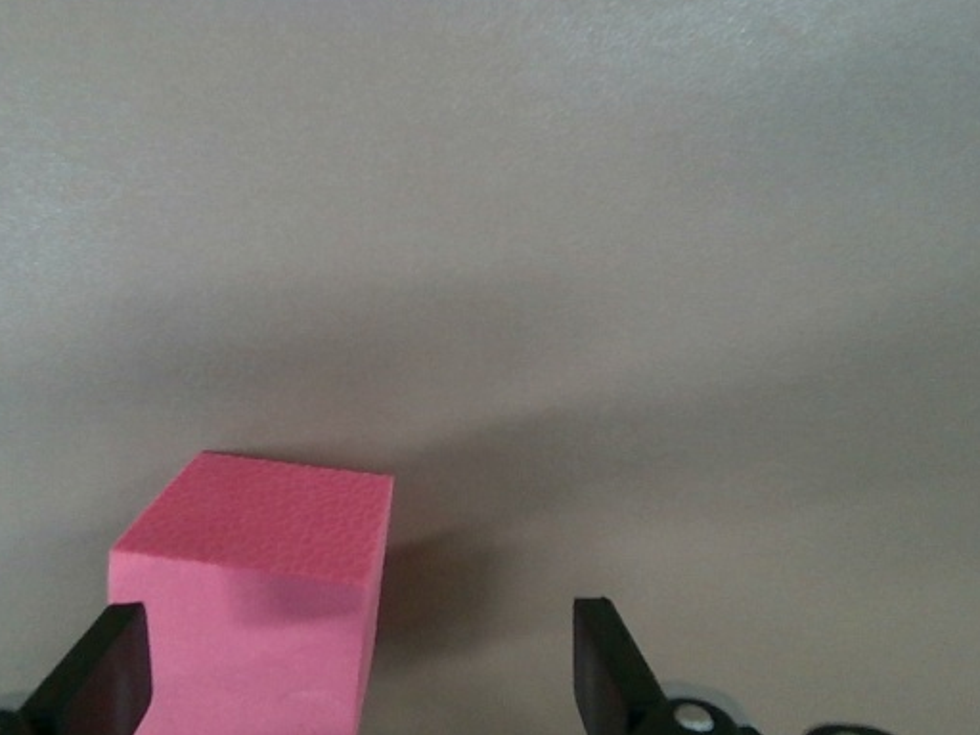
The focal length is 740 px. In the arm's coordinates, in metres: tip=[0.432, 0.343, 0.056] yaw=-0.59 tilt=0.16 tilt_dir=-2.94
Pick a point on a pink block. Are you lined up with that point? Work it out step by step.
Pink block: pixel (251, 559)
Spot straight below the gripper: (363, 610)
Offset right in the image ≈ -0.026 m
Offset up in the image ≈ 0.009 m
Image right, in the arm's axes = (cos(yaw), sin(yaw)) = (cos(-0.59), sin(-0.59)) = (0.831, -0.556)
Image up, in the arm's axes = (-sin(yaw), cos(yaw)) = (0.556, 0.831)
Move = offset right × image right + offset up × image up = -0.026 × (0.831, -0.556) + 0.009 × (0.556, 0.831) = (-0.017, 0.022) m
New position = tip + move = (0.432, 0.343) + (-0.017, 0.022) = (0.415, 0.365) m
Distance to move = √((-0.017)² + 0.022²) = 0.028 m
Lined up (within 0.02 m)? 0.028 ≥ 0.02, so no
